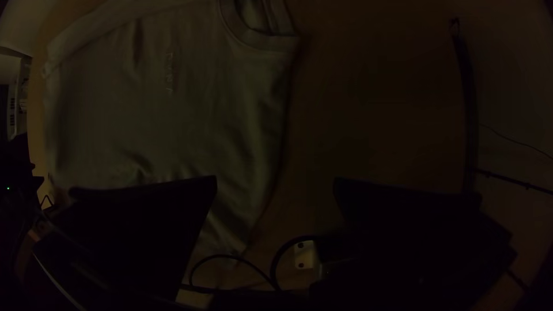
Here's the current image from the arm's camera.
measured depth of the point at (387, 114) - 0.22 metres
depth at the shirt near (173, 115) - 0.23 metres
3D dist the point at (218, 59) to the shirt near (173, 115) - 0.09 metres
the point at (233, 105) camera range - 0.22 metres
the point at (418, 33) / the point at (419, 86) distance - 0.09 metres
